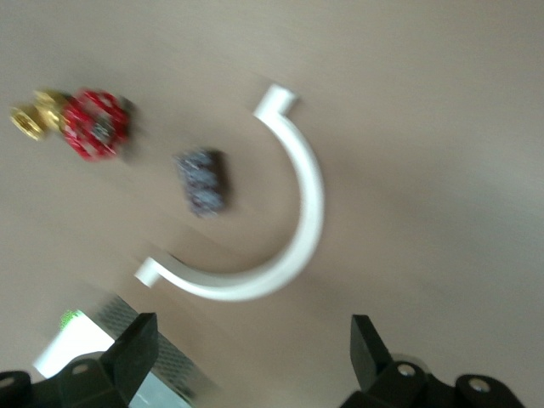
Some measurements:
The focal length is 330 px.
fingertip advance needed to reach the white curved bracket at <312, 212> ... 0.087 m
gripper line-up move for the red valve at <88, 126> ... left by 0.120 m, up by 0.113 m
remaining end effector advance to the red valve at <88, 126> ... 0.074 m
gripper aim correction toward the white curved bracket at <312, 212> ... right by 0.038 m, up by 0.051 m
